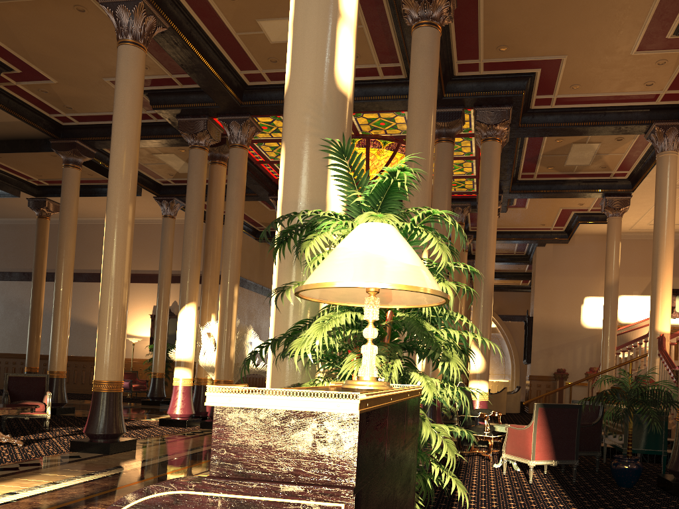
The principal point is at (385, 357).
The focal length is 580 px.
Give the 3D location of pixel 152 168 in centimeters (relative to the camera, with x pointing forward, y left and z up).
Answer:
(1488, 608, 487)

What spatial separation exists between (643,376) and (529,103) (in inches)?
238

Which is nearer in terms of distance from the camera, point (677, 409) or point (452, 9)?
point (677, 409)

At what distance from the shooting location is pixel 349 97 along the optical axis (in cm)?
289

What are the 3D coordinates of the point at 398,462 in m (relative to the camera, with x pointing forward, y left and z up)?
(1.32, -0.03, -0.24)

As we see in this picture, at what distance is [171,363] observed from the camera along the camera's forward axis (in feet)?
65.8

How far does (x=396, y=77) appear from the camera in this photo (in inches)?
384

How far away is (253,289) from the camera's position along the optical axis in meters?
21.3

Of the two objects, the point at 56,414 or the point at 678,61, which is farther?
the point at 56,414

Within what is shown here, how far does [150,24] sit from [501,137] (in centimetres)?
580

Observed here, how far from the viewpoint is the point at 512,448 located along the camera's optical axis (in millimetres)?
6748

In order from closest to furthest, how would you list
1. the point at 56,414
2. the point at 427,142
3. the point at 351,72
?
the point at 351,72, the point at 427,142, the point at 56,414

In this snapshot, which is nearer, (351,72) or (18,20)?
(351,72)

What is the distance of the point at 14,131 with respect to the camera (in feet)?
43.1

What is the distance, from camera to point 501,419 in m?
16.5

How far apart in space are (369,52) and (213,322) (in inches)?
232

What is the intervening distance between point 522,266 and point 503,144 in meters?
15.2

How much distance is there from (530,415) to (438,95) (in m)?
11.8

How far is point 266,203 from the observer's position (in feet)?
57.6

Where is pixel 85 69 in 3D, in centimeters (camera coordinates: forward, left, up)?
(996, 525, 498)

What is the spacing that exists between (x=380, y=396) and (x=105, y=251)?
24.8 feet

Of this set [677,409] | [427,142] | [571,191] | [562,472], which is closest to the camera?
[677,409]

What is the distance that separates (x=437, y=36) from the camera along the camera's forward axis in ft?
22.8
